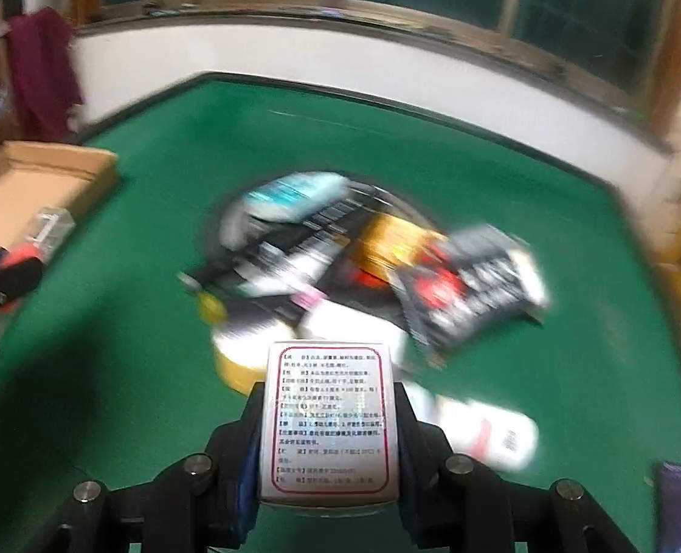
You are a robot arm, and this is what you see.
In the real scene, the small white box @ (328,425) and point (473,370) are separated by 173 mm, point to point.
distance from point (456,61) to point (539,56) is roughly 299 mm
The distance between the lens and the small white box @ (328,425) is 91 mm.
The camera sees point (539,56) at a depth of 971 mm.
